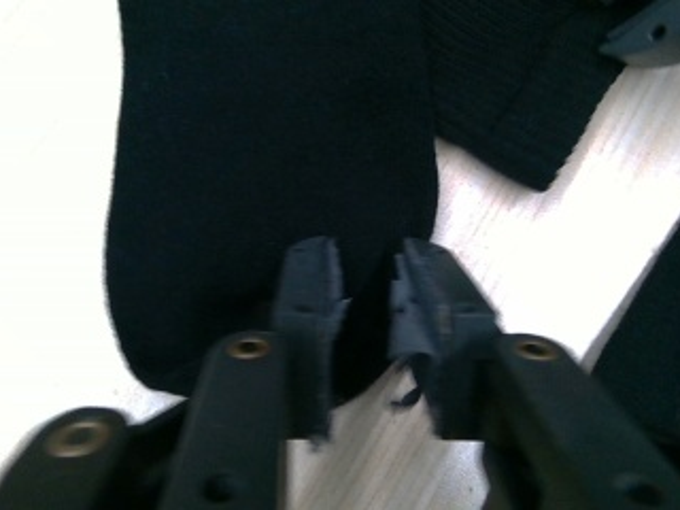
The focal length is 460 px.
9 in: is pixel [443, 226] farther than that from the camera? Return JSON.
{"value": false}

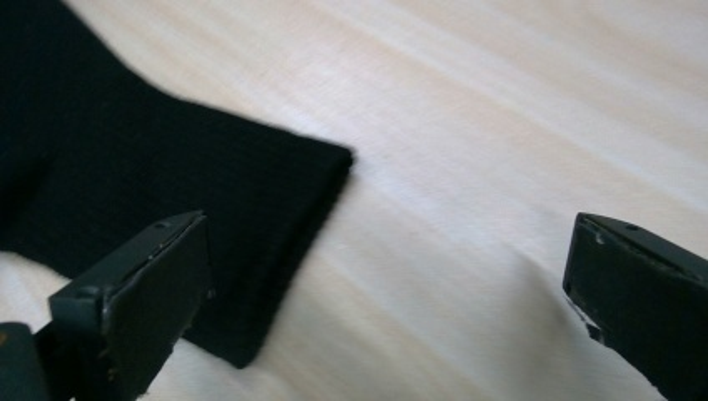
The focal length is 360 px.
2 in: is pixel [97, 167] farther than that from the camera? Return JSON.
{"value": true}

